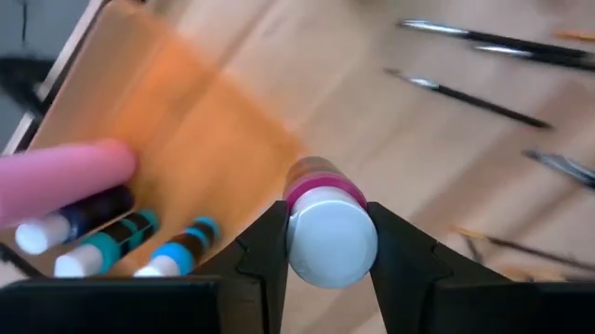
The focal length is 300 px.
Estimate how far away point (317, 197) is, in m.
0.092
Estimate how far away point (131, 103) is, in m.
0.301
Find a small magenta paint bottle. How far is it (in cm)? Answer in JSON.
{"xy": [331, 231], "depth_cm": 8.5}
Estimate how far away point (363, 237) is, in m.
0.085
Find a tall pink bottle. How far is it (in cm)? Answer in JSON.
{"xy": [50, 176], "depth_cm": 22.1}
